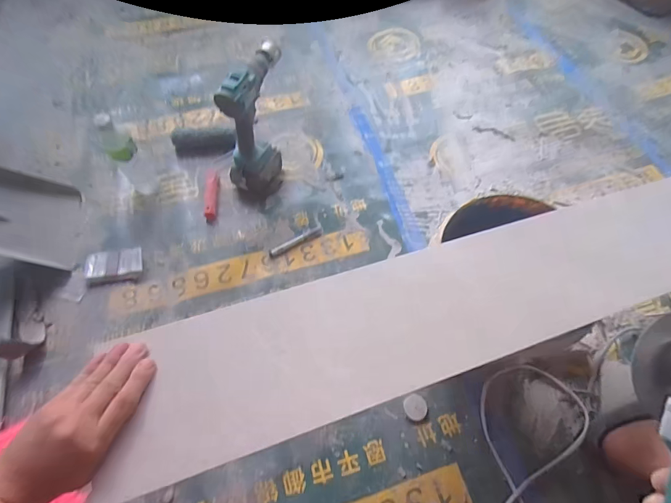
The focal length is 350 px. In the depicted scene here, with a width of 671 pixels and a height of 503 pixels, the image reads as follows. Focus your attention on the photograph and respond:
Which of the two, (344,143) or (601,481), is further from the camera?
(344,143)

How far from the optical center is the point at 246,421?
1.204 feet

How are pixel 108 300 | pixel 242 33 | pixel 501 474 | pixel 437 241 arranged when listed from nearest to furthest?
pixel 437 241 → pixel 501 474 → pixel 108 300 → pixel 242 33

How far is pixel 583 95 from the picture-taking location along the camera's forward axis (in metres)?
1.01

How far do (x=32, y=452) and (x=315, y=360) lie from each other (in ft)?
0.89

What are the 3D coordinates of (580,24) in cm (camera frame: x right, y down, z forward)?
(80.4, -74.6, 116.2)

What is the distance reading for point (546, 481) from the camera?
0.57 metres

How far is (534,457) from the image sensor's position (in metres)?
0.59

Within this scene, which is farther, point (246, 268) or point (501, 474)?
point (246, 268)

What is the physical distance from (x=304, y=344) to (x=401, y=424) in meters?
0.32

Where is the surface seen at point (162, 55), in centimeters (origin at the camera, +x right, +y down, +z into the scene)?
(-52.8, -59.8, 108.1)

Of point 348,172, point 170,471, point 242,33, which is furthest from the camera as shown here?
point 242,33

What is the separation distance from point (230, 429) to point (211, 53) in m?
1.11

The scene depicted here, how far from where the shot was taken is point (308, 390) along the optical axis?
1.290ft

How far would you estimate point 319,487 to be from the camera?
1.900ft

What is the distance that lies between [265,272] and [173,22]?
0.98 m

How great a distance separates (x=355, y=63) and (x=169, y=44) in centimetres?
58.2

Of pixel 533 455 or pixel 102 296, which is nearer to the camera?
pixel 533 455

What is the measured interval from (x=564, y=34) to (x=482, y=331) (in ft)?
3.97

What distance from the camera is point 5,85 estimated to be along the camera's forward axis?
3.426 ft

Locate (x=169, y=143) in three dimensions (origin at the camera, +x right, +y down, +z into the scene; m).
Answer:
(-0.431, -0.280, 0.921)

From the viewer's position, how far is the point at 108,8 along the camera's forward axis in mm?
1183

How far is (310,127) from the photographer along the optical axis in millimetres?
958
